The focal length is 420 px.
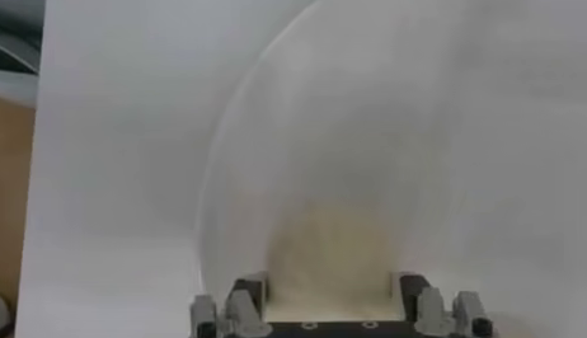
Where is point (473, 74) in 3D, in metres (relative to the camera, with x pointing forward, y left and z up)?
(0.231, -0.100, 0.053)

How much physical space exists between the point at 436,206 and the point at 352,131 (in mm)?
65

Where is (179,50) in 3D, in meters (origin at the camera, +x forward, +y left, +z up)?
(0.251, 0.066, 0.069)

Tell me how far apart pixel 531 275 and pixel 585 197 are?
5.4 centimetres

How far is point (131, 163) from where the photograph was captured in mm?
254

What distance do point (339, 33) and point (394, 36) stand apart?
3.0 centimetres

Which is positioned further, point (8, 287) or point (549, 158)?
point (8, 287)

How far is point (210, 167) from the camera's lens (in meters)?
0.229

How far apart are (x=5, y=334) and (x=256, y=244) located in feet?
3.201

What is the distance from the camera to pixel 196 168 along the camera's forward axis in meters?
0.251

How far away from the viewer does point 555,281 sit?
0.773 ft

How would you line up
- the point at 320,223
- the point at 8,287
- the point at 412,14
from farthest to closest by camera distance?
the point at 8,287 > the point at 320,223 > the point at 412,14

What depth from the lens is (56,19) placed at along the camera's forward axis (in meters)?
0.256

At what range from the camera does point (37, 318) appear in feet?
0.844

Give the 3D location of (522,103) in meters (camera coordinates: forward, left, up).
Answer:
(0.232, -0.130, 0.037)

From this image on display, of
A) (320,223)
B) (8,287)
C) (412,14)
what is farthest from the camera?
(8,287)

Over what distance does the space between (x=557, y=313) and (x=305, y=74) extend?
0.202 m

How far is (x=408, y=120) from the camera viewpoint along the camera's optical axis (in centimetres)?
23.5

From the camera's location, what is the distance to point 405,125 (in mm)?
236

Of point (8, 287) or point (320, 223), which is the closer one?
point (320, 223)

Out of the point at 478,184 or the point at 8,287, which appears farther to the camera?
the point at 8,287

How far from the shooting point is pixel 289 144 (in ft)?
0.765

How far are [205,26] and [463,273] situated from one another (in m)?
0.209
